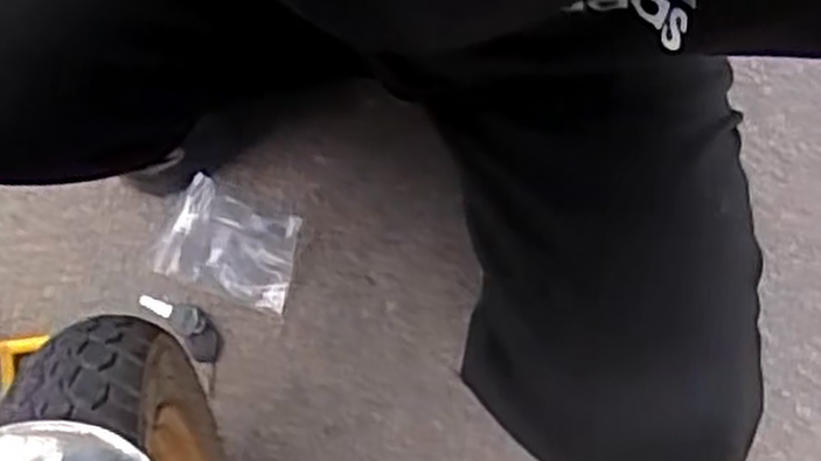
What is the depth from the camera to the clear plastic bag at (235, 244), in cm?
82.8
